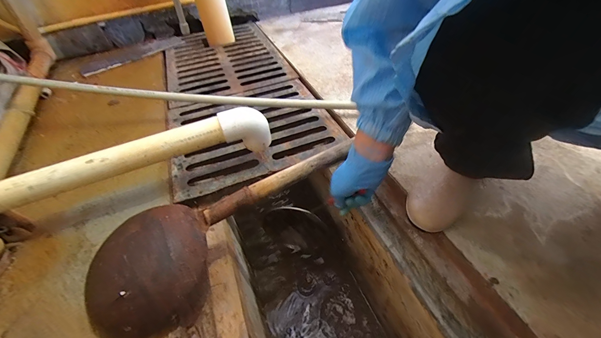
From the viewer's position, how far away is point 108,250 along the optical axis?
0.379 m

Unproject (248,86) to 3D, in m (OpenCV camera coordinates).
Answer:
(-0.161, -0.255, 0.833)

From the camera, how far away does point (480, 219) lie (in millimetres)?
443

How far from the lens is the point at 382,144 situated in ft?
1.249

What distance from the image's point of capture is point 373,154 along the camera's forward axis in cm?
38.5

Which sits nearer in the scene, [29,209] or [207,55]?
[29,209]

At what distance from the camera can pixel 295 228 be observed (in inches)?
30.02

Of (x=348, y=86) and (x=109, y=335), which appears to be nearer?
(x=109, y=335)

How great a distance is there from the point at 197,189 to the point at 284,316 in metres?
0.392

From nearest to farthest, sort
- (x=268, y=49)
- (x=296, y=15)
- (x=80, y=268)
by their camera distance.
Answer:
(x=80, y=268), (x=268, y=49), (x=296, y=15)

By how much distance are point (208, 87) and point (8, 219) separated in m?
0.559

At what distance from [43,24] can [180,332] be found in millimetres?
1258

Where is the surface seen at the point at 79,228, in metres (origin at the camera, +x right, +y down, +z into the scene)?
(-0.415, 0.111, 0.508)

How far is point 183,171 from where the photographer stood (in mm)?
586

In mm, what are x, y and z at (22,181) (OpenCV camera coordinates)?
(-450, 21, 437)

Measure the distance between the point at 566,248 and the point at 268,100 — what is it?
0.625m

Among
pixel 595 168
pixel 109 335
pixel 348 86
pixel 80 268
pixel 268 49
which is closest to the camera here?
pixel 109 335

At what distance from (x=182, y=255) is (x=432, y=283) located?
0.376 metres

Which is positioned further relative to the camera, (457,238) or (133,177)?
(133,177)

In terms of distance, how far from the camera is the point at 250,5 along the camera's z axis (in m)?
1.226

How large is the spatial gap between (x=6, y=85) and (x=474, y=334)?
1.166 metres

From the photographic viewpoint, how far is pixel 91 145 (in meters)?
0.700

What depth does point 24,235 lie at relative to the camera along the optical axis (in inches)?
19.58
